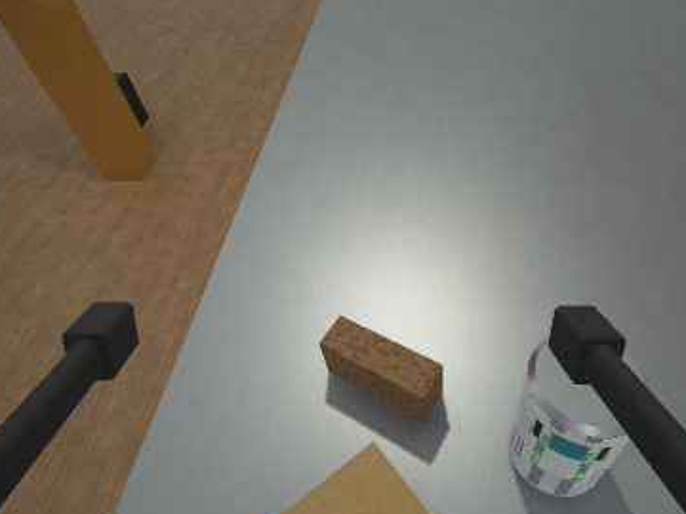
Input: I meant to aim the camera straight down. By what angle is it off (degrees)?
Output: 41 degrees.
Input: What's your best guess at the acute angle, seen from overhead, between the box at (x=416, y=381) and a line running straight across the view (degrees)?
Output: 33 degrees.
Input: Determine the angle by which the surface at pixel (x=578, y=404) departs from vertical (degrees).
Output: 90 degrees.
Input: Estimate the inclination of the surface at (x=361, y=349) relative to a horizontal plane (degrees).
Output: 0 degrees.
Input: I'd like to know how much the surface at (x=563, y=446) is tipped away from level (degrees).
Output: 90 degrees.
